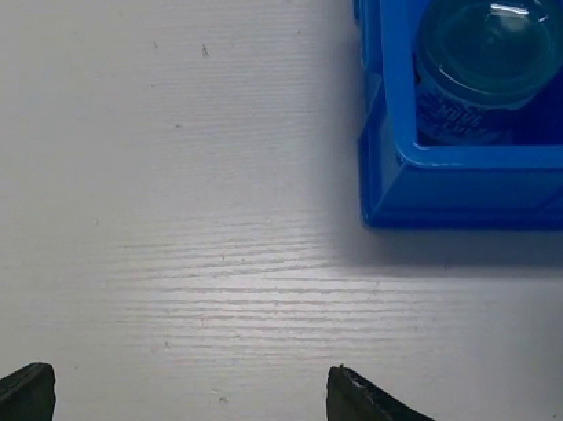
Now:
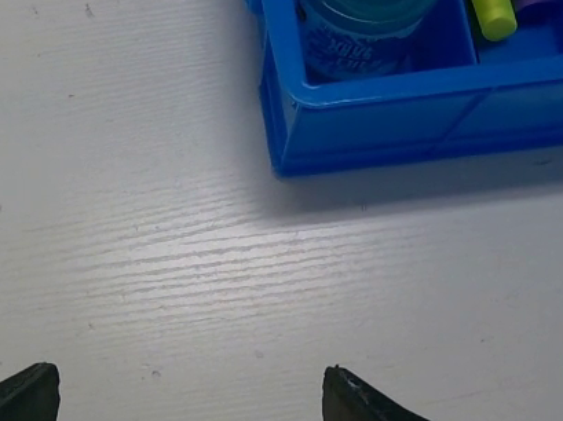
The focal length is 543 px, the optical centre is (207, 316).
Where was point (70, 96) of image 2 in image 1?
[177, 127]
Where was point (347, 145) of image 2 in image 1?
[441, 205]
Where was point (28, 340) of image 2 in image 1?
[105, 349]
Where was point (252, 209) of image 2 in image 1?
[337, 255]
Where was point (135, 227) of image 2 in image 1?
[222, 257]
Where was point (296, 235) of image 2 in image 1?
[377, 286]
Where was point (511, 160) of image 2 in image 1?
out of view
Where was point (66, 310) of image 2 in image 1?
[145, 326]
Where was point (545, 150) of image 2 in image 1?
out of view
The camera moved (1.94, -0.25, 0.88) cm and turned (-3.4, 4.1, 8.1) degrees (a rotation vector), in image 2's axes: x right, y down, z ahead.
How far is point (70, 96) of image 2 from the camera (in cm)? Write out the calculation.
In image 1: (177, 127)
Lens distortion: small
Without the rotation = (177, 127) rotated by (3.4, -4.1, -8.1) degrees = (107, 98)
Disparity in x = 107 − 70 = 37 px
Pixels from centre = 107 − 207 = -100 px
Depth = (focal length × move right − pixels from centre × move ahead) / disparity = (543 × 1.94 − (-100) × 0.88) / 37 = (1053.42 − (-88)) / 37 = 1141.42 / 37 = 30.8 cm
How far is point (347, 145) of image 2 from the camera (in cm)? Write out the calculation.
In image 1: (441, 205)
Lens distortion: small
Without the rotation = (441, 205) rotated by (3.4, -4.1, -8.1) degrees = (380, 146)
Disparity in x = 380 − 347 = 33 px
Pixels from centre = 380 − 207 = 173 px
Depth = (focal length × move right − pixels from centre × move ahead) / disparity = (543 × 1.94 − 173 × 0.88) / 33 = (1053.42 − 152.24) / 33 = 901.18 / 33 = 27.3 cm
